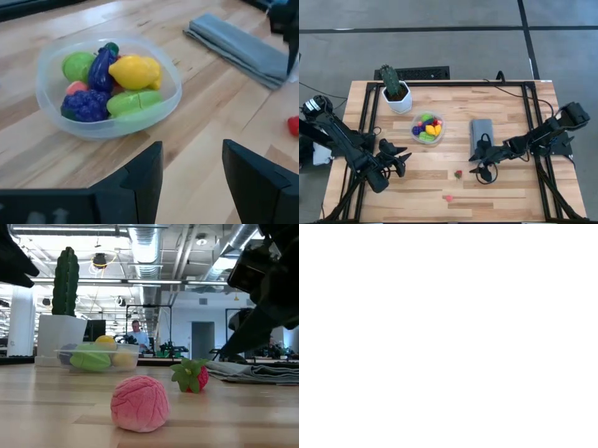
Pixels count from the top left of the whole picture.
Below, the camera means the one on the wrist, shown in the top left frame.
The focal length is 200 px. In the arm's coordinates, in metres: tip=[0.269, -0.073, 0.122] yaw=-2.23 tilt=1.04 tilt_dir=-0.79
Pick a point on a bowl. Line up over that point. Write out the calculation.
Bowl: pixel (109, 93)
Going straight down, the gripper lands at: (155, 210)
Gap right in the picture ~ -0.070 m
Gap up in the picture ~ 0.129 m
Picture right, in the arm's axes = (cos(yaw), sin(yaw)) = (cos(-2.23), sin(-2.23)) = (-0.612, -0.790)
Picture up, in the arm's axes = (-sin(yaw), cos(yaw)) = (0.790, -0.612)
Move = gap right * picture right + gap up * picture up = -0.070 * (-0.612, -0.790) + 0.129 * (0.790, -0.612) = (0.145, -0.024) m
New position = tip + move = (0.269, -0.073) + (0.145, -0.024) = (0.414, -0.097) m
Distance to move = sqrt(0.145**2 + (-0.024)**2) = 0.147 m
Lined up before the move (within 0.02 m)? 0.147 >= 0.02, so no
